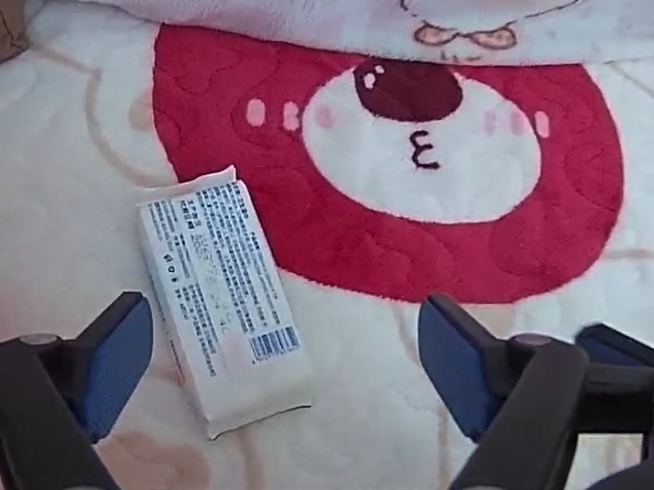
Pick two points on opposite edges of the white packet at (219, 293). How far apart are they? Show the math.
Physical size: about 8.6 cm
Edges: (181, 187), (264, 419)
Size in the image = sqrt((264 - 181)^2 + (419 - 187)^2) = 246 px
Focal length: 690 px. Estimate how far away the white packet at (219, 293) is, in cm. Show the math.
Distance = focal length * physical size / size in the image = 690 * 8.6 / 246 = 24.1 cm
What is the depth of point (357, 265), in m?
0.261
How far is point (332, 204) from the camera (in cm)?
27.0
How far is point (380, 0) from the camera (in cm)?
27.3
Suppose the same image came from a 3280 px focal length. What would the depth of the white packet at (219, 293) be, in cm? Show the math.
Distance = focal length * physical size / size in the image = 3280 * 8.6 / 246 = 114.7 cm
